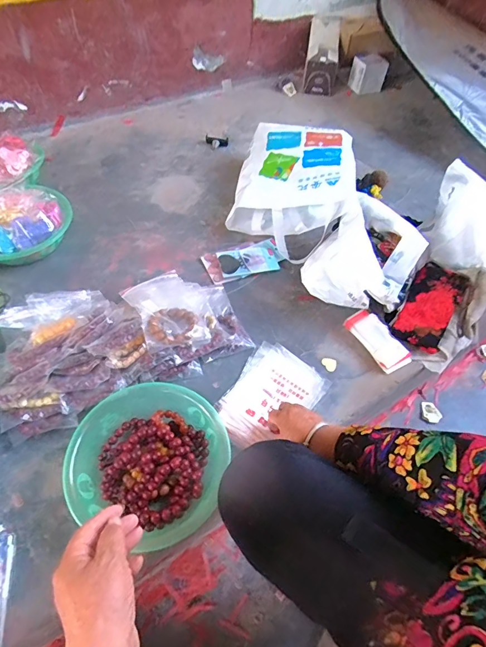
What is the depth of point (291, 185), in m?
0.879
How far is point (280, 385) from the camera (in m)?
0.690
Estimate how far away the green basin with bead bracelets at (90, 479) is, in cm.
59.8
